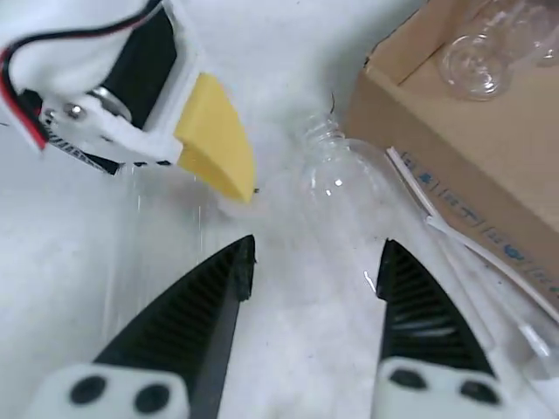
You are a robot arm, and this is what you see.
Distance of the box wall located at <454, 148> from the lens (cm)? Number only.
14.3
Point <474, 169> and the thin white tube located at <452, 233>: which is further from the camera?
thin white tube located at <452, 233>
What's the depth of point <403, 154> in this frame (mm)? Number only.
170
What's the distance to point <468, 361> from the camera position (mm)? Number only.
84
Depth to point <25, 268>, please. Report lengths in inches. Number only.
7.0
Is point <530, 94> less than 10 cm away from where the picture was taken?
no
